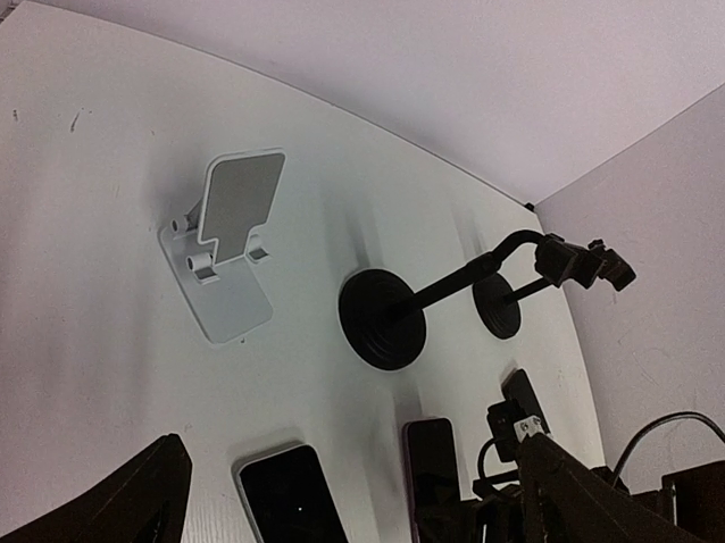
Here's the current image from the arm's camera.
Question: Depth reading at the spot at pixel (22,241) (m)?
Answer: 0.214

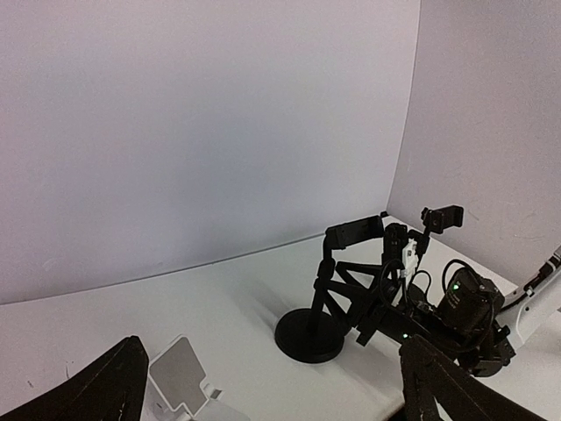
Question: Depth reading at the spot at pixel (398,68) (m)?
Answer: 0.775

